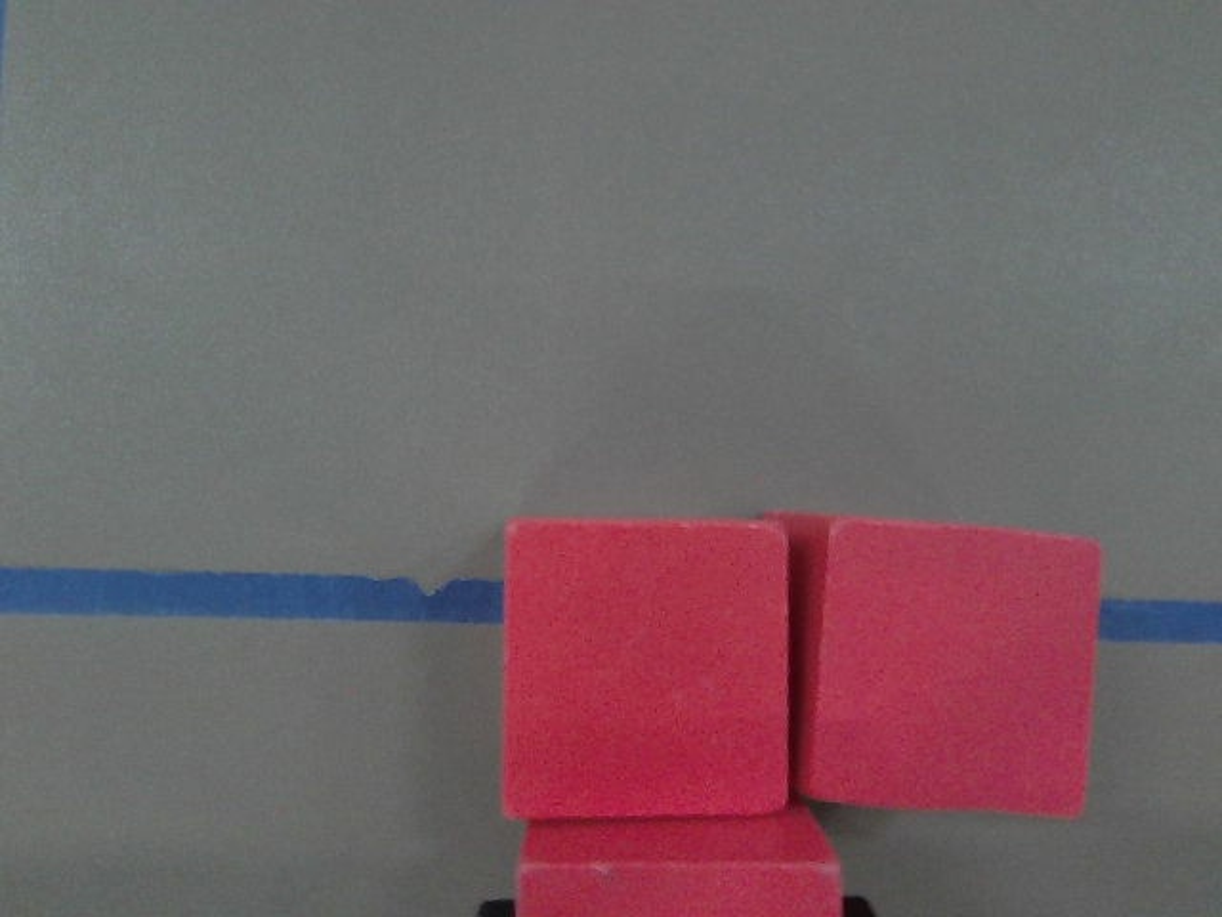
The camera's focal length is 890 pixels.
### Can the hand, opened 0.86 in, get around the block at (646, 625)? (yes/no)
no

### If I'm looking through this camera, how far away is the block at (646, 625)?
about 158 mm

